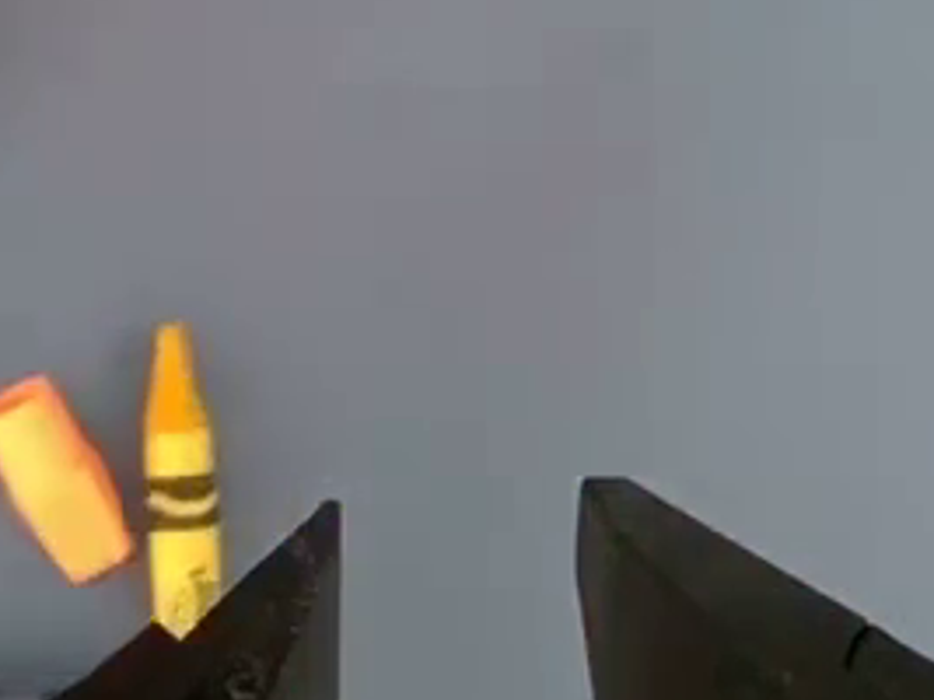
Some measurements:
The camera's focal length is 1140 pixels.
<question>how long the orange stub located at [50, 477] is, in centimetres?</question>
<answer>Probably 2.6 centimetres.</answer>
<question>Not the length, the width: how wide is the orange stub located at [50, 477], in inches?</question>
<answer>I'd estimate 0.5 inches.</answer>
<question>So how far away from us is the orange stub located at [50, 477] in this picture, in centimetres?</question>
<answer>Roughly 13.5 centimetres from the viewpoint.</answer>
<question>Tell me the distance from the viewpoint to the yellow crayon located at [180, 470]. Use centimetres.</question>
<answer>It's about 14.2 centimetres away.</answer>
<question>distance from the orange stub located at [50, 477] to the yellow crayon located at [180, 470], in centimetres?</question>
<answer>Looks like 1.6 centimetres.</answer>
